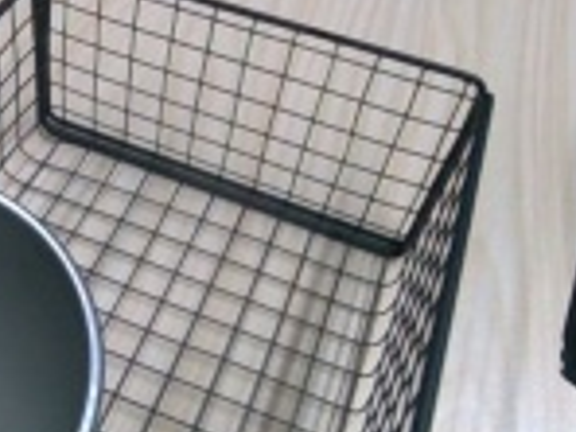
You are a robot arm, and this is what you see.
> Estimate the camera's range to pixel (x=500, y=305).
Estimated at 12 in.
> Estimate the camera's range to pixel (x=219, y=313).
Estimated at 11 in.
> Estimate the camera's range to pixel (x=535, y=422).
Estimated at 11 in.
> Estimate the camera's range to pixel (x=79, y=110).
Estimated at 13 in.
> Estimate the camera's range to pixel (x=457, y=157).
Estimated at 11 in.
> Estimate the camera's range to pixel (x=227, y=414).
Estimated at 10 in.
